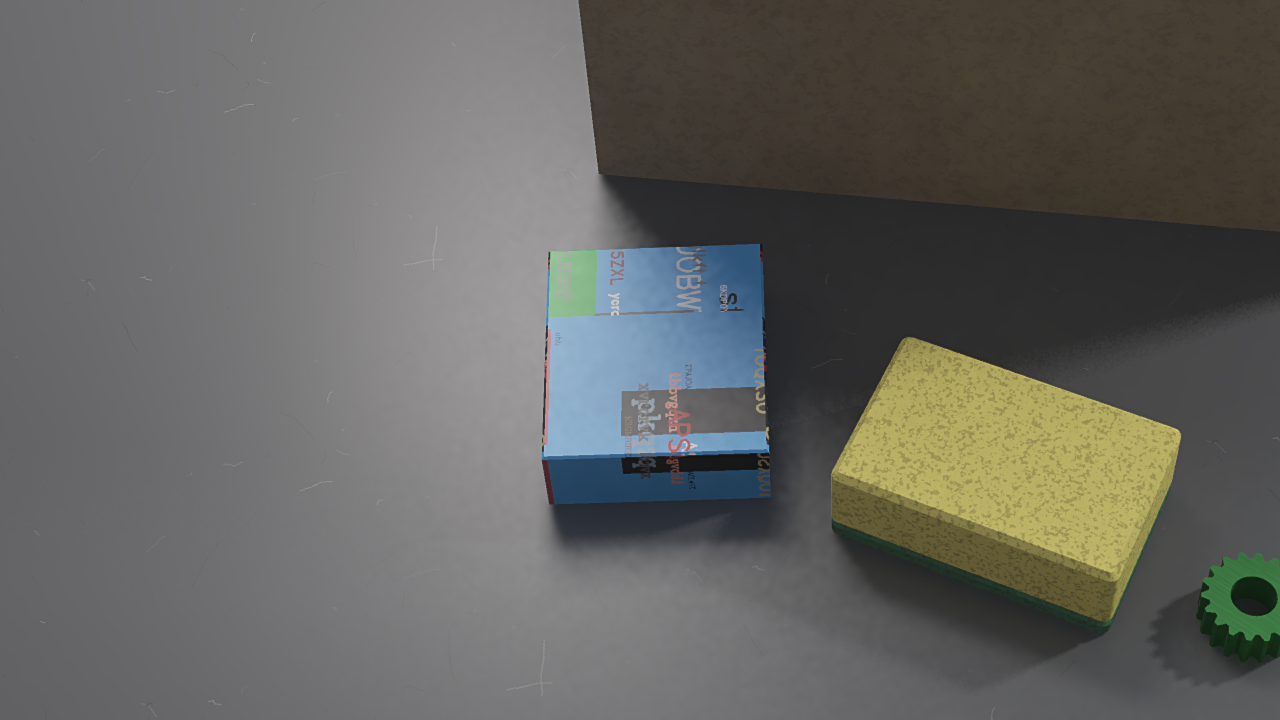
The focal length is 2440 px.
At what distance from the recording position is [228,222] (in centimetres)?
87.1

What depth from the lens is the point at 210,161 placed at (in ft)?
2.917

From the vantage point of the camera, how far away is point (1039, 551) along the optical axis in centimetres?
73.1

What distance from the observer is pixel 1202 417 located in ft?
2.610

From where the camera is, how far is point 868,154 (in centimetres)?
84.2

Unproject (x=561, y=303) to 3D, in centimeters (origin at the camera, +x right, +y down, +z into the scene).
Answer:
(-2.6, -1.9, 80.5)

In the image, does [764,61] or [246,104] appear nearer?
[764,61]

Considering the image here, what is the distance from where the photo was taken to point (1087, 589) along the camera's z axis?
0.733 m

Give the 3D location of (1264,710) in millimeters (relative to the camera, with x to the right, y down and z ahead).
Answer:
(187, 105, 731)

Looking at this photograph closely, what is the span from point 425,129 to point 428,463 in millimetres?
148

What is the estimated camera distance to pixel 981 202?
0.852 metres

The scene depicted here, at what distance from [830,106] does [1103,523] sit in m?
0.179

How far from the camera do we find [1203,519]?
0.772 m

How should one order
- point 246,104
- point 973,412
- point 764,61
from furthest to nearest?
point 246,104 → point 764,61 → point 973,412

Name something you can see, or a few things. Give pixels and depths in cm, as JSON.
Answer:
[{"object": "sponge", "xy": [1004, 483], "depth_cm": 74.5}, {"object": "box", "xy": [655, 375], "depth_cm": 78.5}]

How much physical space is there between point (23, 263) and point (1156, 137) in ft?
1.301

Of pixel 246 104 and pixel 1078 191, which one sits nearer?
pixel 1078 191

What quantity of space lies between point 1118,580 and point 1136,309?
0.425 feet
